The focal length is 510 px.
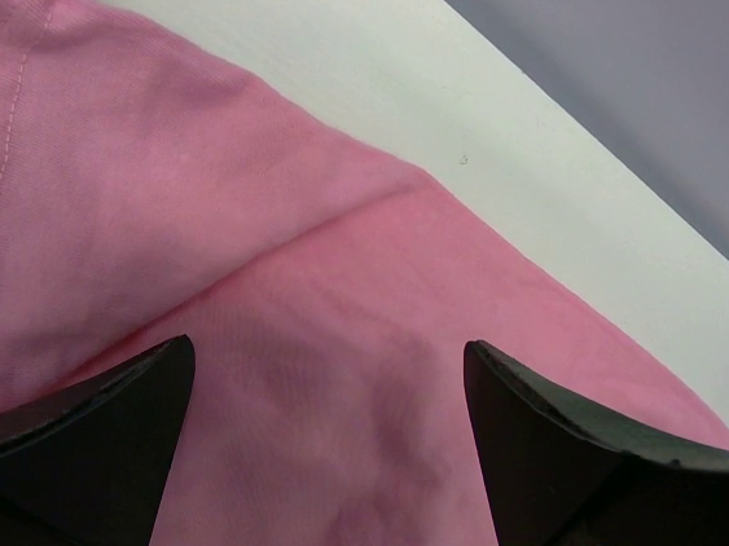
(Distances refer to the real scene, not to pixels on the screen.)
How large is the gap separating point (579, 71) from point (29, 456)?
0.775ft

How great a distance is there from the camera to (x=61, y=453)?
79mm

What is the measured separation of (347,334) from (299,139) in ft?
0.22

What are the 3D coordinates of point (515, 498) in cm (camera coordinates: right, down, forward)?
(3.1, 4.6, 10.3)

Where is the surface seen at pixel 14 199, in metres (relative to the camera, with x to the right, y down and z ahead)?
(-0.086, -0.018, 0.122)

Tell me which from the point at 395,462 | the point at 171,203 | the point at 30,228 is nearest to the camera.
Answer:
the point at 30,228

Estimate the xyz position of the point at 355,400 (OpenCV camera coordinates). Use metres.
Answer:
(-0.003, 0.043, 0.171)

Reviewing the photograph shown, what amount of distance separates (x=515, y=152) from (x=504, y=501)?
148 mm

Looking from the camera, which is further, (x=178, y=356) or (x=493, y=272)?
(x=493, y=272)

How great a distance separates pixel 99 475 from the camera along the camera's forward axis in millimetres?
91

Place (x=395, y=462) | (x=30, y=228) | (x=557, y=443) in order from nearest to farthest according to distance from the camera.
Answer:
1. (x=557, y=443)
2. (x=30, y=228)
3. (x=395, y=462)

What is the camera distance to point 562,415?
89mm

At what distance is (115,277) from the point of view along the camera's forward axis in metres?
0.13

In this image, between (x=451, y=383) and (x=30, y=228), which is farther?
(x=451, y=383)

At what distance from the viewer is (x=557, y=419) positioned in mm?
87

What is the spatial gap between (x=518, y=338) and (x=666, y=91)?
0.388 ft

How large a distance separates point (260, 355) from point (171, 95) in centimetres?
8.3

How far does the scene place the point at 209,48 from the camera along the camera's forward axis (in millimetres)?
166

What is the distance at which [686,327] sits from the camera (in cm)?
24.4

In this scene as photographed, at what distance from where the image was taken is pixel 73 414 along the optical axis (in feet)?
0.28

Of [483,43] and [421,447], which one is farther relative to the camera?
[483,43]

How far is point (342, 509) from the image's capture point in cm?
16.4

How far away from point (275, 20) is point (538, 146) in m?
0.12
